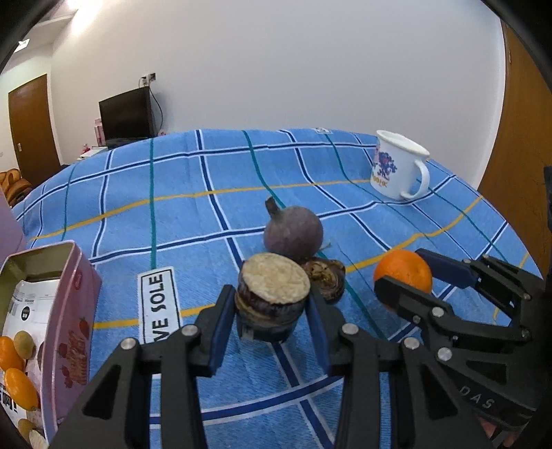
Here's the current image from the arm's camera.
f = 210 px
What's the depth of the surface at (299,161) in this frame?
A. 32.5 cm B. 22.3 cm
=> A
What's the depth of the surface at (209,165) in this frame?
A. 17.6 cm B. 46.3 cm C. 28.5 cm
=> C
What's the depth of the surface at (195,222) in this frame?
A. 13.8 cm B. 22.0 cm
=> B
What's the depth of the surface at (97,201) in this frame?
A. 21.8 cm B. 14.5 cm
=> A
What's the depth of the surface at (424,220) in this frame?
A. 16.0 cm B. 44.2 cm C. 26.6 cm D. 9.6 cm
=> C
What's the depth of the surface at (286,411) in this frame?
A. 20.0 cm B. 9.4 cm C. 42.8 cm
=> B
